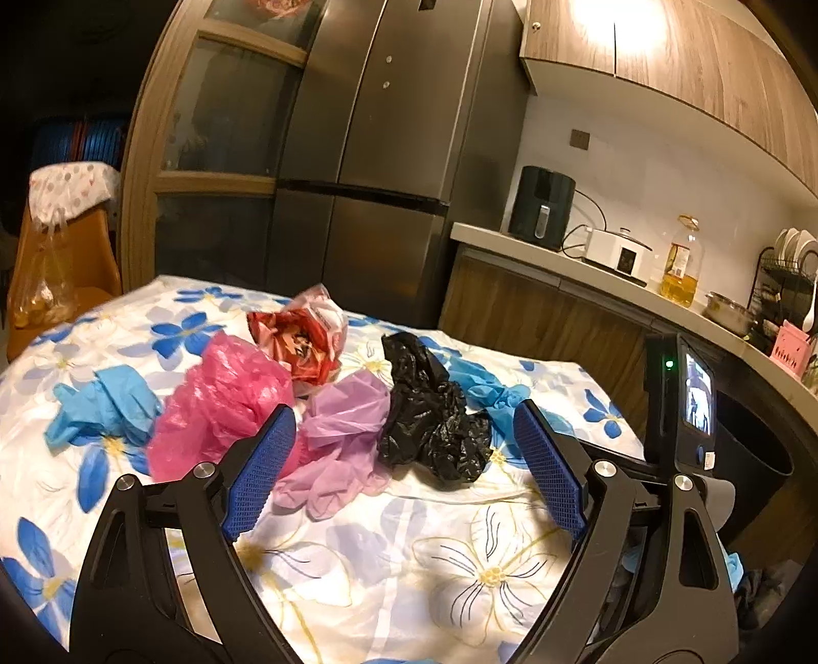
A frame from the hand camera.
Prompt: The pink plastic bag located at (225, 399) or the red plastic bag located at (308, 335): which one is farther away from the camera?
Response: The red plastic bag

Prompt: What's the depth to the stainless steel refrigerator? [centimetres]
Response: 74.6 centimetres

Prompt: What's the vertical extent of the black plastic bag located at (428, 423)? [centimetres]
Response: 6.2 centimetres

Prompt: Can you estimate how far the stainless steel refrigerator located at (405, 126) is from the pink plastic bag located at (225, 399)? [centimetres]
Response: 85.7 centimetres

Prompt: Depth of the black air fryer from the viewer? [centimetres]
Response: 98.1 centimetres

